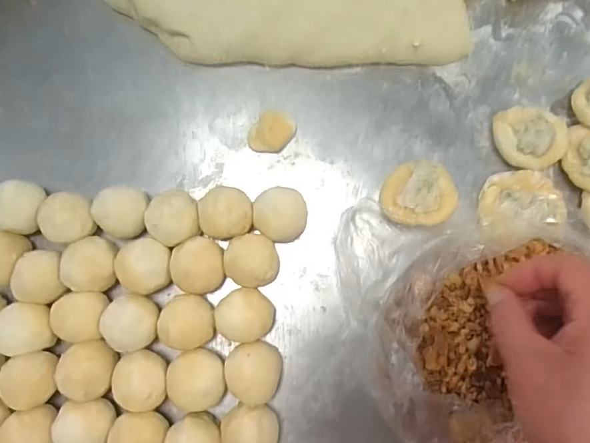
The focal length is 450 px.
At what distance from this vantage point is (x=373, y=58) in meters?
0.382

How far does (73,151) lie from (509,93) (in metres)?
0.384

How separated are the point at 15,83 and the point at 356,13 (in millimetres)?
303

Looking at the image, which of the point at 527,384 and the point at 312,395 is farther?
the point at 312,395

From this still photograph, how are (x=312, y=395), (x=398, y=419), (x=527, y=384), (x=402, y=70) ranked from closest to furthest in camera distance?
(x=527, y=384), (x=398, y=419), (x=312, y=395), (x=402, y=70)

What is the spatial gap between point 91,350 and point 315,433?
18.5 centimetres

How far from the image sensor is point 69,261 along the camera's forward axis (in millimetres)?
345

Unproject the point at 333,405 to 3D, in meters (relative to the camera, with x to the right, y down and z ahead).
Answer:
(0.030, 0.148, 0.358)

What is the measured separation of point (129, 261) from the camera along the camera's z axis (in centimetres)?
33.8

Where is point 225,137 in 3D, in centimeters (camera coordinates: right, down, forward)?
(-6.1, -7.4, 39.0)

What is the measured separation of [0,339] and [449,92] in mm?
415

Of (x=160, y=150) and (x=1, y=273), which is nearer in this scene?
(x=1, y=273)

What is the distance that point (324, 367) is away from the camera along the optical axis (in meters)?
0.362

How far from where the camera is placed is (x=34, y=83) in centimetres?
39.6

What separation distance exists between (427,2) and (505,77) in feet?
0.321

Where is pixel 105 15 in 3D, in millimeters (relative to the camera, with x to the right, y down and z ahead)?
(-170, -184, 400)

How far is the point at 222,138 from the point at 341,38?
131 millimetres

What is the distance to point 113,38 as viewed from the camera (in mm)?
399

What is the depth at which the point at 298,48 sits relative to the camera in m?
0.377

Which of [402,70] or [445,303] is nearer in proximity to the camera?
[445,303]

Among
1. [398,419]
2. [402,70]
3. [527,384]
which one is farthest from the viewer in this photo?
[402,70]

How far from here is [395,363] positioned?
33.3cm

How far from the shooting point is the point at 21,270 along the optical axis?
341mm
